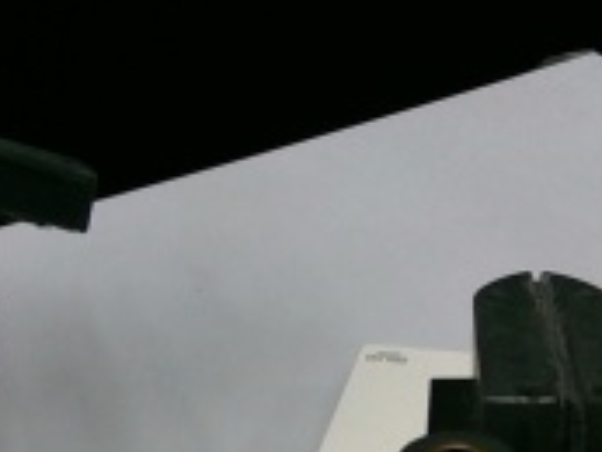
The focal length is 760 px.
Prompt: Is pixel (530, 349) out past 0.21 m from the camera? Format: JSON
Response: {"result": false}

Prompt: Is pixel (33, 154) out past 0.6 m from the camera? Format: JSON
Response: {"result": false}

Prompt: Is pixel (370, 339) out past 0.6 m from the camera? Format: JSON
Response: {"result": false}

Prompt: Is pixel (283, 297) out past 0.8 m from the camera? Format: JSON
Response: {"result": false}

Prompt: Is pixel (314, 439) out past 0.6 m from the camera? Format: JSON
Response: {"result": false}

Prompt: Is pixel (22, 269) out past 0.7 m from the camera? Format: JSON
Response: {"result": false}

